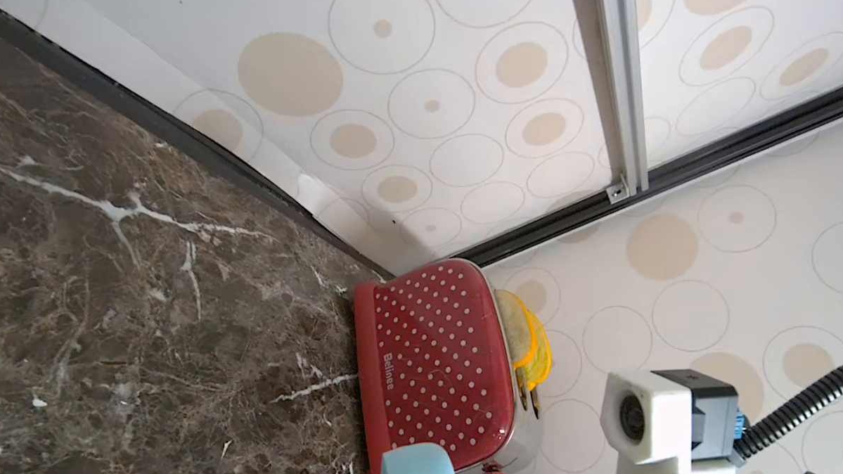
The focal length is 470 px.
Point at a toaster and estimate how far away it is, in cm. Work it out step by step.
Pixel: (432, 360)
Endpoints: (361, 390), (515, 370)
Size in the image = sqrt((515 - 361)**2 + (390 - 370)**2) = 155 px
True size ~ 18.9 cm
Distance from the camera = focal length * true size / size in the image = 470 * 18.9 / 155 = 57.3 cm
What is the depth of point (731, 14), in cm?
52.6
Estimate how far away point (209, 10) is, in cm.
42.0
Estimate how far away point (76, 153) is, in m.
0.351
